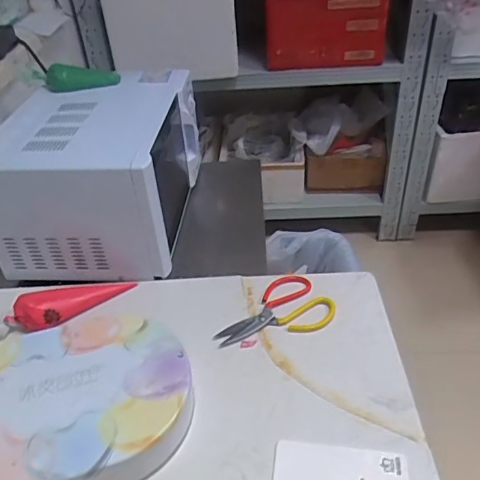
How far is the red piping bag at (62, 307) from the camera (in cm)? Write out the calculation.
Edges: (12, 304), (136, 286)
Actual span across the view ≈ 22.0 cm
Apparent span = √((136 − 12)² + (304 − 286)²) = 125 px
Focal length ≈ 490 px
Depth = focal length × actual span ÷ apparent span = 490 × 22.0 ÷ 125 = 86.2 cm
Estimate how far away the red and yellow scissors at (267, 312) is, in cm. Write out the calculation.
Edges: (213, 337), (334, 315)
Actual span across the view ≈ 21.2 cm
Apparent span = √((334 − 213)² + (337 − 315)²) = 123 px
Depth = focal length × actual span ÷ apparent span = 490 × 21.2 ÷ 123 = 84.5 cm
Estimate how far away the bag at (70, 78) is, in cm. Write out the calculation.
Edges: (32, 77), (120, 77)
Actual span across the view ≈ 18.1 cm
Apparent span = 120 − 32 = 88 px
Depth = focal length × actual span ÷ apparent span = 490 × 18.1 ÷ 88 = 100.8 cm
